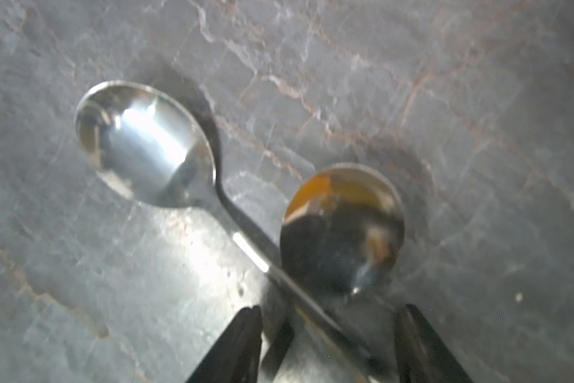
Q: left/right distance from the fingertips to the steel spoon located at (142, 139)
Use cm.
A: 5.9 centimeters left
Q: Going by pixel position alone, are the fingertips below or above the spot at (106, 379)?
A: above
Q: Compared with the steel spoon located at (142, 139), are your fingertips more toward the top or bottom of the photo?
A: bottom
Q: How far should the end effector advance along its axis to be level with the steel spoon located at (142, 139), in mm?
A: 22 millimeters
